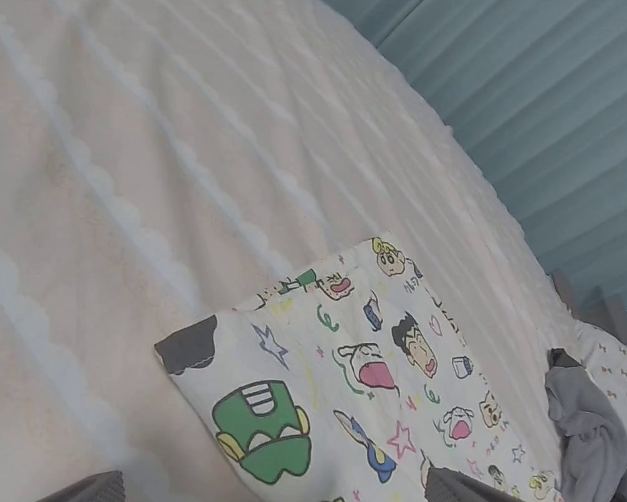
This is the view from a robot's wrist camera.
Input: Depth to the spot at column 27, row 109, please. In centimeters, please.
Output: 16.0 cm
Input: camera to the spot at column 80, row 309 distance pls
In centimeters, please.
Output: 12.6 cm
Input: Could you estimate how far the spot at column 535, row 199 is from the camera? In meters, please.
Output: 1.309 m
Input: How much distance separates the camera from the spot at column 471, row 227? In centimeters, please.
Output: 59.8 cm
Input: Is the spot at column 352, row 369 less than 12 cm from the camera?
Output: No
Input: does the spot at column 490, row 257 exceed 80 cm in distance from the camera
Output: No
